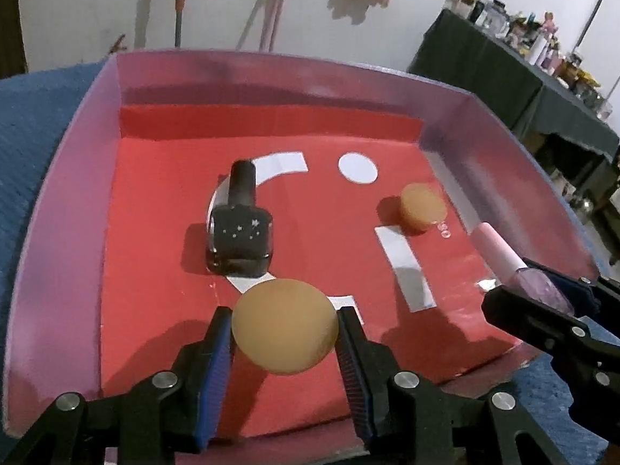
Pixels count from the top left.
Looking at the picture, what's the actual width of the black nail polish bottle at (240, 225)? ~3.5 centimeters
Compute the norm of the vector from the red-floored tray at (60, 190) to the small tan disc at (422, 207). ~21.7 centimeters
Which is nearer to us in this shot, the black nail polish bottle at (240, 225) or the red-floored tray at (60, 190)? The red-floored tray
